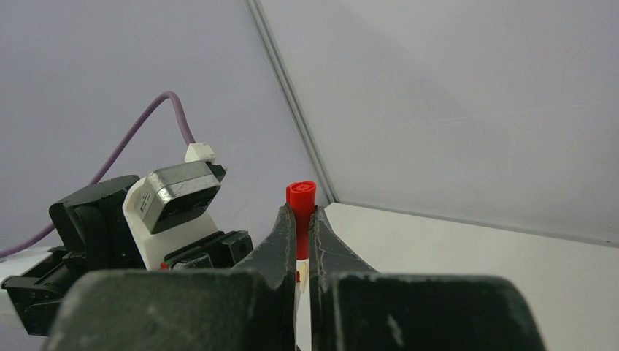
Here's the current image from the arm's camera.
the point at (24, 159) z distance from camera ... 615 mm.
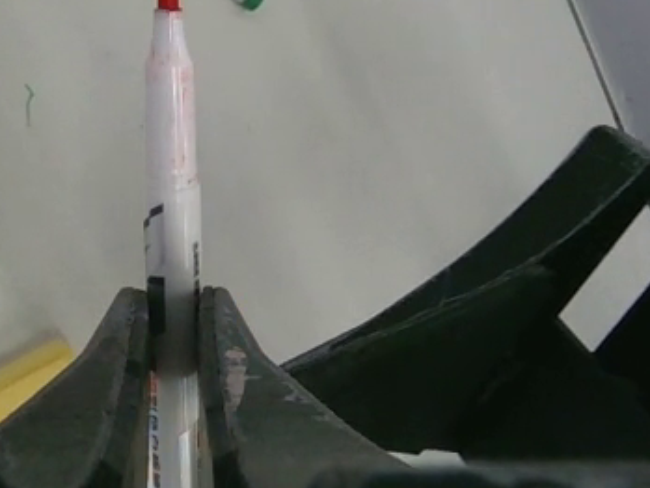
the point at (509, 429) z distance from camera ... 225 mm.
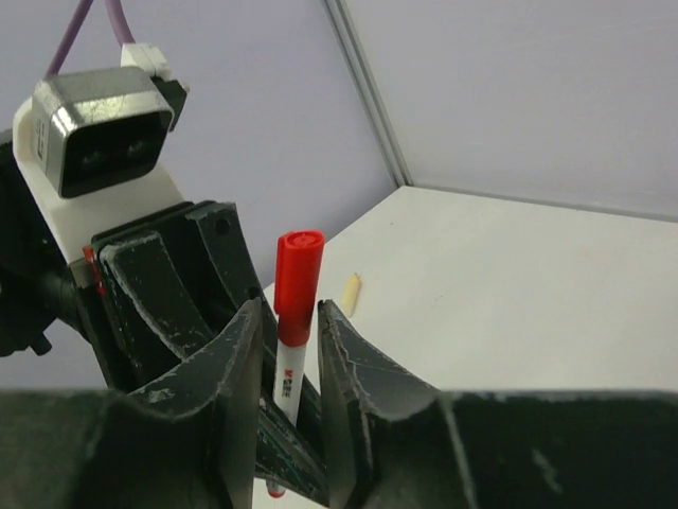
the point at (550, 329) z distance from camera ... 533 mm.
